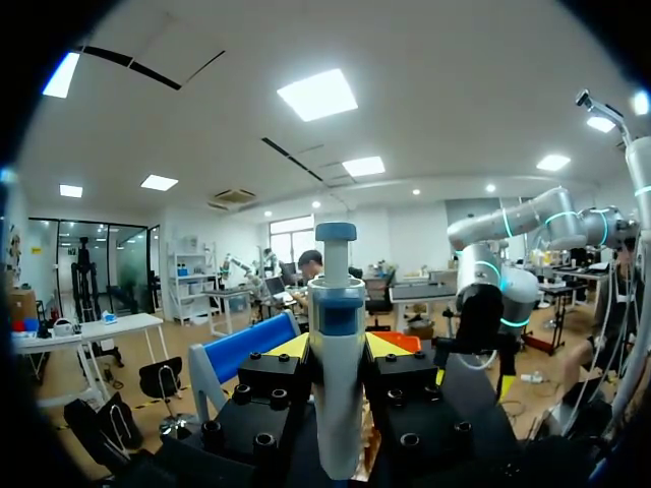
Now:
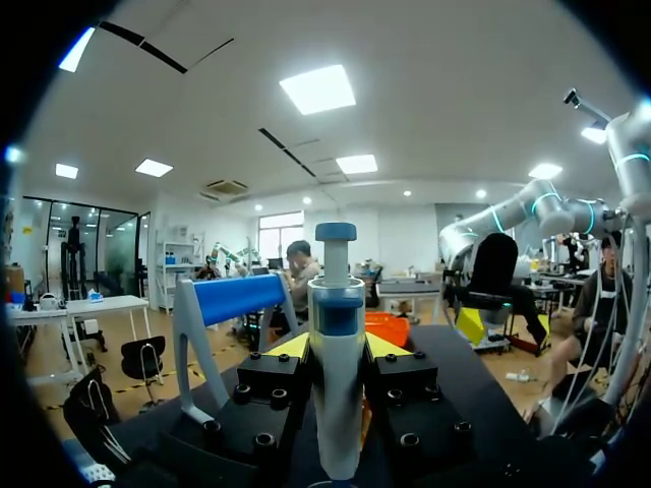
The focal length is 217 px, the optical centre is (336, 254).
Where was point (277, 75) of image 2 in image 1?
[274, 84]
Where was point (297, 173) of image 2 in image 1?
[304, 178]
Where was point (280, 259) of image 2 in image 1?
[292, 264]
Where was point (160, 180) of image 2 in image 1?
[166, 193]
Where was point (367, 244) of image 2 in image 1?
[379, 245]
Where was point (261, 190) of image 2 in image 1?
[269, 197]
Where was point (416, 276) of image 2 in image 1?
[429, 275]
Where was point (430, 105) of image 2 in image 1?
[434, 103]
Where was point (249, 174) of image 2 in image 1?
[256, 182]
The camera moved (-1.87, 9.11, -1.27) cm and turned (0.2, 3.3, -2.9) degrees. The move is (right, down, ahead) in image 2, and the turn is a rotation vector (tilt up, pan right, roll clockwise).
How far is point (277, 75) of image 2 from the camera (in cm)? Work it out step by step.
In image 1: (274, 84)
Lens distortion: too large to triangulate
Estimated depth ~ 137.3 cm
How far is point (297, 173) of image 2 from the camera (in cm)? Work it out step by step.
In image 1: (304, 178)
Lens distortion: small
Without the rotation = (304, 178) rotated by (-0.2, -3.3, 2.9) degrees = (295, 176)
Shift in y = 176 - 173 = 3 px, too small to triangulate
Estimated depth ~ 370.9 cm
